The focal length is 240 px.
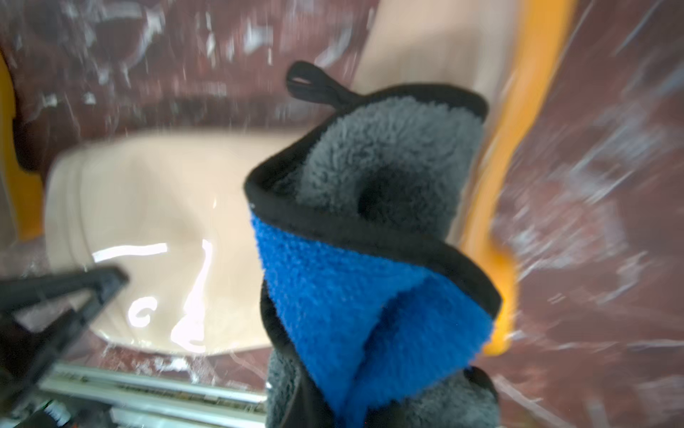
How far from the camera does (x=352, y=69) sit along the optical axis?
166 mm

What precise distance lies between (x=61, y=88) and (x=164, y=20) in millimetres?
140

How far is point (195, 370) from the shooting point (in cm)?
27.7

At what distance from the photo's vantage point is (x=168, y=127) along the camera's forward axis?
0.21 metres

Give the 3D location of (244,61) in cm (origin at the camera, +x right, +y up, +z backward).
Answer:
(-7.0, 10.6, -18.4)

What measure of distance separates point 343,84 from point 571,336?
0.23 metres

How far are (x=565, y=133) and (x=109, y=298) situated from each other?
0.999ft

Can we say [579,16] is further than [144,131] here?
No

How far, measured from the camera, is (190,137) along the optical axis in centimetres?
16.2

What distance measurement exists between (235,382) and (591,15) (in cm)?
39.6

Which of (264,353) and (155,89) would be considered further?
(264,353)

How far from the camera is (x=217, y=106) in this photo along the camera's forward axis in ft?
0.65

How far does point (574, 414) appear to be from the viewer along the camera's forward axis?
18.1cm

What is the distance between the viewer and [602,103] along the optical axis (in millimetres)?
138

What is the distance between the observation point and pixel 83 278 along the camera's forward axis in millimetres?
147

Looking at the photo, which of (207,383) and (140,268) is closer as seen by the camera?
(140,268)

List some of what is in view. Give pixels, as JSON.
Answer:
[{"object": "cloth", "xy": [369, 259]}]

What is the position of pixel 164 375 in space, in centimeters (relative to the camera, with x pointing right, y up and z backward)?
(-20.9, -18.7, -29.3)
